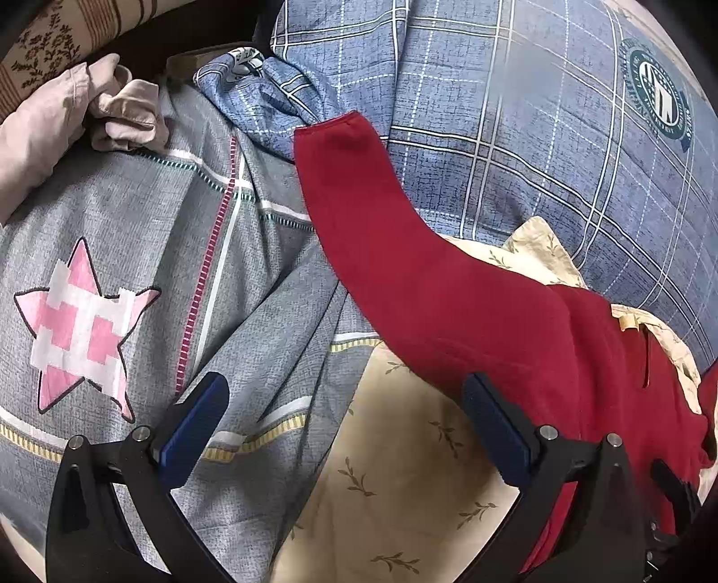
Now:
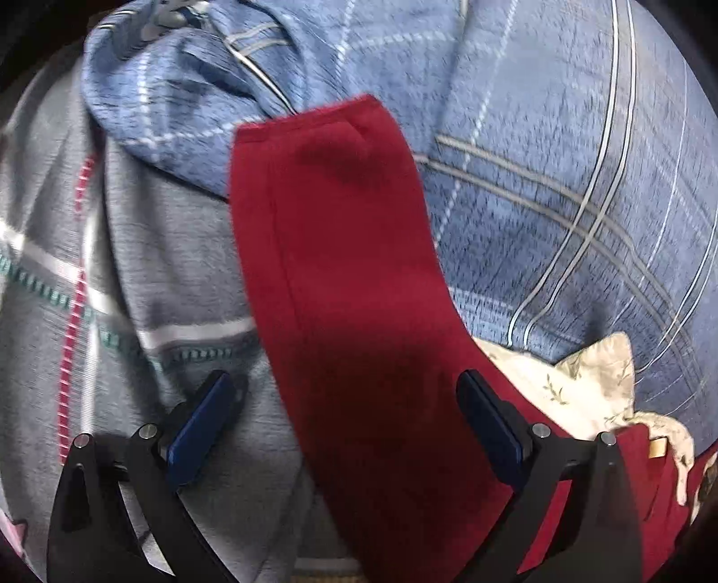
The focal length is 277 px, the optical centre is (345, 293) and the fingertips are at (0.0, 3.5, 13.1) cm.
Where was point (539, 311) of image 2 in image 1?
[475, 213]
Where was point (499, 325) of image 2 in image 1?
[452, 227]
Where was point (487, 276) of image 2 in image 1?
[435, 197]
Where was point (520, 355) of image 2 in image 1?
[471, 241]
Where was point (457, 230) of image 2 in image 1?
[411, 173]
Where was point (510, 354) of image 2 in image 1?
[463, 241]
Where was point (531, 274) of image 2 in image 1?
[460, 190]
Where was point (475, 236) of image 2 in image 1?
[421, 173]
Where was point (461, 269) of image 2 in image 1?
[419, 195]
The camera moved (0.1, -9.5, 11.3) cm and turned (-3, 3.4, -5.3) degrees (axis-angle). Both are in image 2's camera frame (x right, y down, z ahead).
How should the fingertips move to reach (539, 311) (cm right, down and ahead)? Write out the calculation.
Match in image 1: (475, 213)
Lens distortion: too large to triangulate
Depth by eye ≈ 14.7 cm
Right of the camera ≈ 12.5 cm
Down from the camera ≈ 1.1 cm
From the fingertips = (right, down, depth) - fingertips = (12.5, 1.1, 14.7) - (0.0, 3.5, 13.1) = (12.5, -2.4, 1.6) cm
Between the fingers? no
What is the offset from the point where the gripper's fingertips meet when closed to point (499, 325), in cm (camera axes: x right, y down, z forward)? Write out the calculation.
Match in image 1: (452, 227)
Lens distortion: too large to triangulate
Depth by eye ≈ 16.2 cm
Right of the camera ≈ 10.1 cm
Down from the camera ≈ 2.1 cm
From the fingertips = (right, down, depth) - fingertips = (10.1, 2.1, 16.2) - (0.0, 3.5, 13.1) = (10.1, -1.4, 3.1) cm
Between the fingers? no
